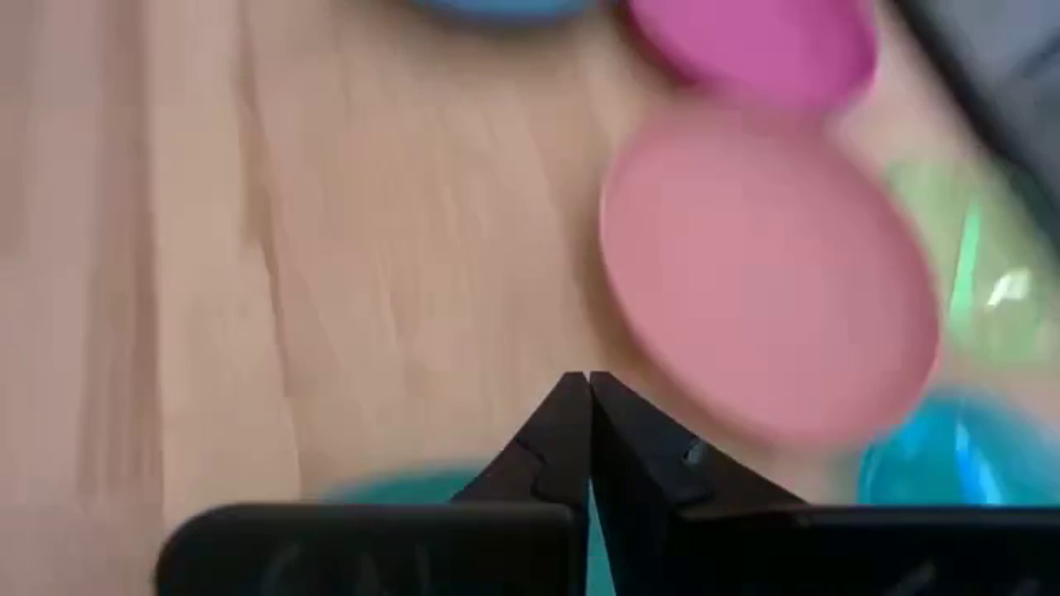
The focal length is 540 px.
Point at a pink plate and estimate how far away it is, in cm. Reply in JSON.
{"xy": [770, 278], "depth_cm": 29.9}
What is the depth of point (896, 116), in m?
0.387
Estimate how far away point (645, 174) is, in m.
0.306
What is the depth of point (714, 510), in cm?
5.5
